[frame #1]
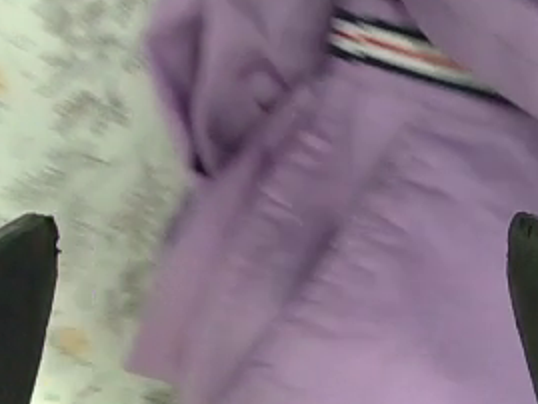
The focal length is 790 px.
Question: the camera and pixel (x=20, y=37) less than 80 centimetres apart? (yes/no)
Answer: Yes.

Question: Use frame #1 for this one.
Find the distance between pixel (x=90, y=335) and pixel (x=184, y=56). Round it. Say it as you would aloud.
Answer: Thirteen centimetres.

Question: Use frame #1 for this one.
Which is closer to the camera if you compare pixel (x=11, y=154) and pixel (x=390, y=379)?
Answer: Pixel (x=390, y=379).

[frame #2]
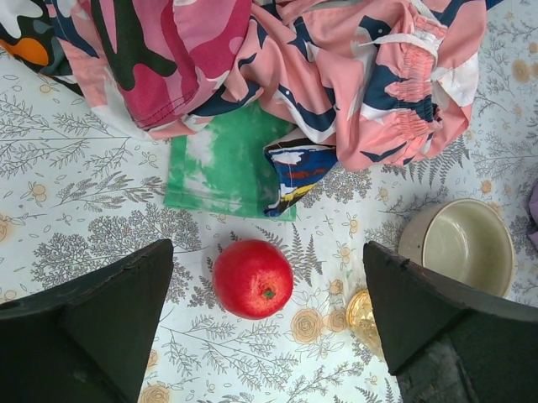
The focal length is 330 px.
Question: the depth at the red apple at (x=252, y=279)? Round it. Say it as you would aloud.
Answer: Thirty centimetres.

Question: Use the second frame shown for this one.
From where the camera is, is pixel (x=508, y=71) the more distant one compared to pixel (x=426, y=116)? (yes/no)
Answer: Yes.

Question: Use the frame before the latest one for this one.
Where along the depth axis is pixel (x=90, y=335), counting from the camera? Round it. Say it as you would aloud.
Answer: Thirty-six centimetres.

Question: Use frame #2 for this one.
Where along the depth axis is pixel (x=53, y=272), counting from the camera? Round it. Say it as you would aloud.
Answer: Thirty-one centimetres.

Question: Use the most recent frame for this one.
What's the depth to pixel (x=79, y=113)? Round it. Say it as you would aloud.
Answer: Thirty-three centimetres.

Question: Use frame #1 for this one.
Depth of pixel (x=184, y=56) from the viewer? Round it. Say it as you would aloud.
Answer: Thirty-six centimetres.

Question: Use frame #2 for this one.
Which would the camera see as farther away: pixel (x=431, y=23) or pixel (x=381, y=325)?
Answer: Pixel (x=431, y=23).

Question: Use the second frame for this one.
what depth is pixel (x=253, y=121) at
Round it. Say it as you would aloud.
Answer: Thirty-eight centimetres.

